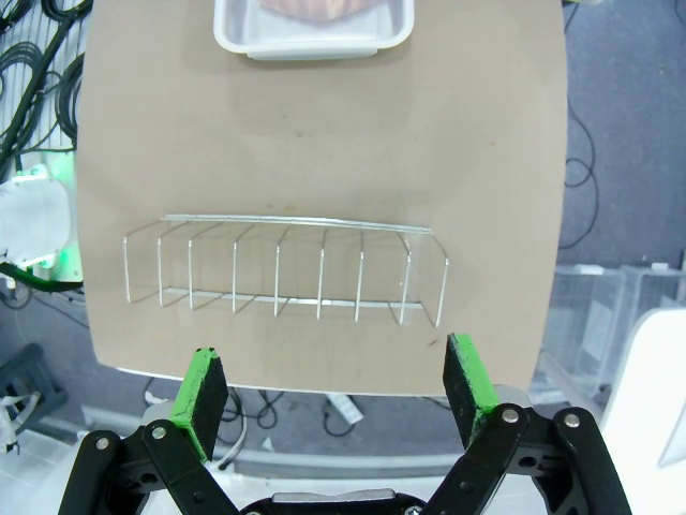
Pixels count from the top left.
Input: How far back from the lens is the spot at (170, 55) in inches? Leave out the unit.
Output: 15.3
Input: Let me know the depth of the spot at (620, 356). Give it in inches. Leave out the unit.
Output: 49.6
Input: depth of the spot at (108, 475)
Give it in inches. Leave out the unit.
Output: 2.9
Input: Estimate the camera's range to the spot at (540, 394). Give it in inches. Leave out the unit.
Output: 53.3
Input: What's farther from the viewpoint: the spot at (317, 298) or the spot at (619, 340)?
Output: spot at (619, 340)
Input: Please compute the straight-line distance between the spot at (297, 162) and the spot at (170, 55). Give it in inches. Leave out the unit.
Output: 8.4
